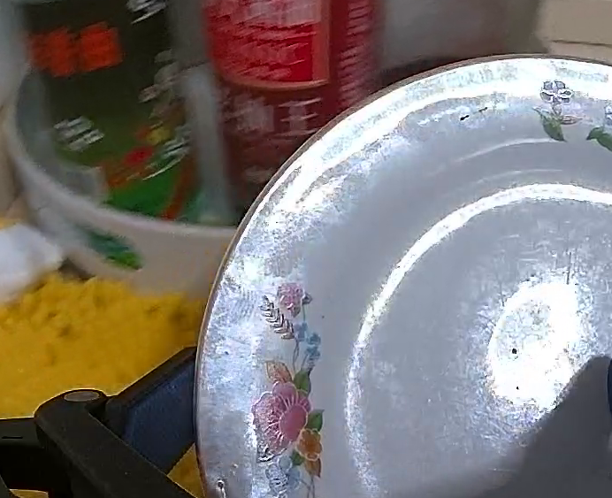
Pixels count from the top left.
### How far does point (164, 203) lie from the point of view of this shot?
About 28.0 centimeters.

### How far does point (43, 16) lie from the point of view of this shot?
About 21.6 centimeters.

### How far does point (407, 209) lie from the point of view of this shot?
About 15.1 centimeters.

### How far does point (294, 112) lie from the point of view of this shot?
About 23.3 centimeters.

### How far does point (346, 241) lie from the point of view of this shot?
About 14.8 centimeters.

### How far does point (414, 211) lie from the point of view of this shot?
About 15.1 centimeters.

